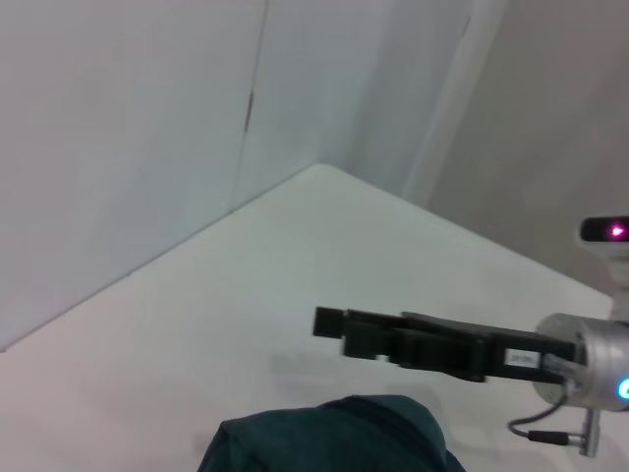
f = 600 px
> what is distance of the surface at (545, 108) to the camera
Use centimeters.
123.0 centimeters.
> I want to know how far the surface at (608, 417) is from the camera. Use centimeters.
54.2 centimeters, roughly.
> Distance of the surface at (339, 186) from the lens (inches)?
Looks like 30.3 inches.
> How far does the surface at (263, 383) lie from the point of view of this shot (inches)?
18.7 inches or so.
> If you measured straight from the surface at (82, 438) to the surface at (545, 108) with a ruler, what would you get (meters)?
That's roughly 1.116 meters.
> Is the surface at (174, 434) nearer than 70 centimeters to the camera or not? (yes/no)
Yes.
